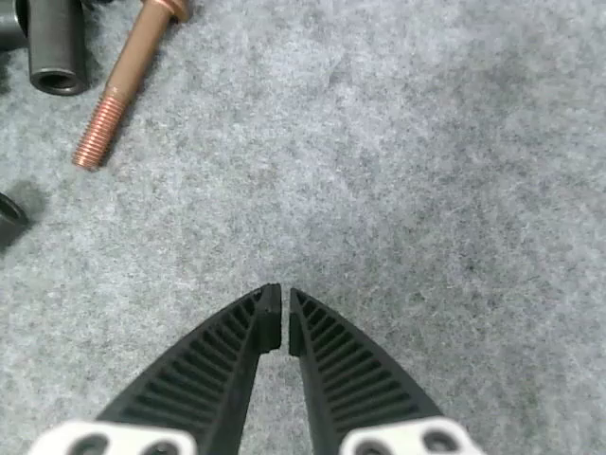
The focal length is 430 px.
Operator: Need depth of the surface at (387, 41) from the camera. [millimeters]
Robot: It's roughly 160 millimeters from the lens.
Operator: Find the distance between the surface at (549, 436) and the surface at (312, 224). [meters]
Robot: 0.102 meters
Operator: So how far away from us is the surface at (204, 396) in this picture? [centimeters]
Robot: The depth is 8.8 centimeters.
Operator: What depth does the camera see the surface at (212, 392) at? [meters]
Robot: Its depth is about 0.088 meters.
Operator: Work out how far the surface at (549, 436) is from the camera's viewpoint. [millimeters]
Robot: Estimated at 135 millimeters.
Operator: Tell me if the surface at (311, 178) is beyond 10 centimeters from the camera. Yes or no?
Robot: yes
